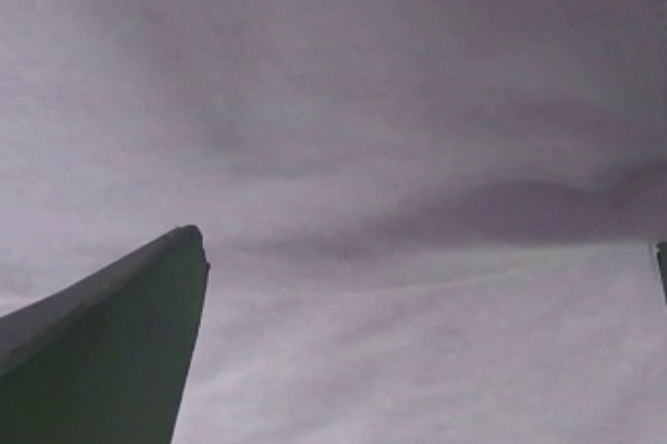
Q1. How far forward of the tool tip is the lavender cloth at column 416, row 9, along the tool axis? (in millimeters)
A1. The lavender cloth at column 416, row 9 is 19 millimeters ahead.

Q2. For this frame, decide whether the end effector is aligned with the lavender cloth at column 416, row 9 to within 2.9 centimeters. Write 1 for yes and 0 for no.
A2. 0

